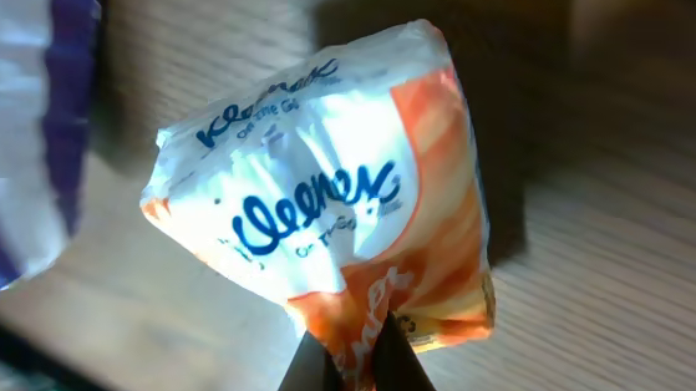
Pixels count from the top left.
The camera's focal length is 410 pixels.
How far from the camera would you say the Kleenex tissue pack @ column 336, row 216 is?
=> 2.6 inches
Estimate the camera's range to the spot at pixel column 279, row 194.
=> 2.5 inches
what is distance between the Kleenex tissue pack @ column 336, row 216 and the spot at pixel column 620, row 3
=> 2.3 inches
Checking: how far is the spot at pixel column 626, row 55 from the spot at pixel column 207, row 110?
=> 3.1 inches
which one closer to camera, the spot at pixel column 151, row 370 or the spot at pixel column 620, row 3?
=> The spot at pixel column 620, row 3
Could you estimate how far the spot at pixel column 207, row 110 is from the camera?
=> 3.2 inches
